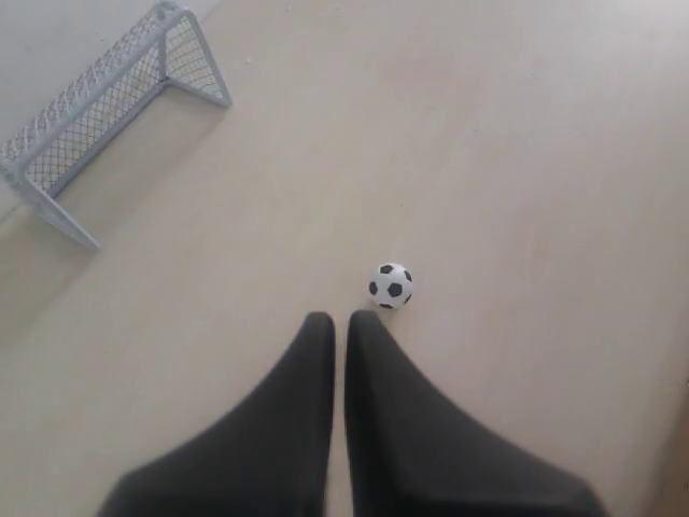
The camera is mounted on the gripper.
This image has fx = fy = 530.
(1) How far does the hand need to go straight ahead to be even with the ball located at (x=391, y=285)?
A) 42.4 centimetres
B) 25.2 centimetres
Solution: B)
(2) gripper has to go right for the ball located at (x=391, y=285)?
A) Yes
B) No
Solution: A)
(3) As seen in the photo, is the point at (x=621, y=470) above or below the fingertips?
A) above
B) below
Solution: B)
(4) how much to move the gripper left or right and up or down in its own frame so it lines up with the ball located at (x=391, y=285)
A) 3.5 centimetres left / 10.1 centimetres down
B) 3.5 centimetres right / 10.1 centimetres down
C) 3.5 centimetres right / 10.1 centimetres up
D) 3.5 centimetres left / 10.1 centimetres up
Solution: B)
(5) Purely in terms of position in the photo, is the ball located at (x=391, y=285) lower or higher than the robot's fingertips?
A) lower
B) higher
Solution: B)
